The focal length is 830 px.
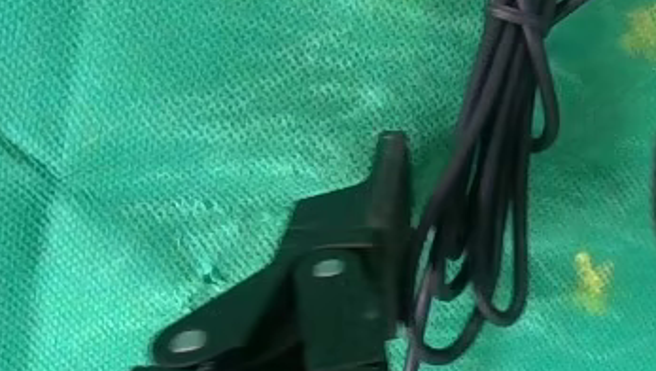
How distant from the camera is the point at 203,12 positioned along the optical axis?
151mm

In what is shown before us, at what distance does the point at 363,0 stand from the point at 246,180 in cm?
4.0

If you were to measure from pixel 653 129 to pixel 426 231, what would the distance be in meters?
0.053

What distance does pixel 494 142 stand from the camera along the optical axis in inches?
6.07

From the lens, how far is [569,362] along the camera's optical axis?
179mm

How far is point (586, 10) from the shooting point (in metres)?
0.157

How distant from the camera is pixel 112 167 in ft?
0.517

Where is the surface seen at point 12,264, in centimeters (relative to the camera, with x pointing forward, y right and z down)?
(16.2, -5.5, 1.4)

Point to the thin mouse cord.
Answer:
(518,0)

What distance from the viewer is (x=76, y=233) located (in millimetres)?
162

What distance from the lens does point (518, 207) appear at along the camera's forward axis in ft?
0.527

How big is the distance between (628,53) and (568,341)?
0.211 ft

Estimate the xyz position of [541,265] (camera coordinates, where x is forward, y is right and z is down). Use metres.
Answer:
(0.172, 0.046, 0.017)

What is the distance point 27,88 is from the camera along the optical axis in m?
0.153

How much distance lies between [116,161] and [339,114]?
0.133 ft
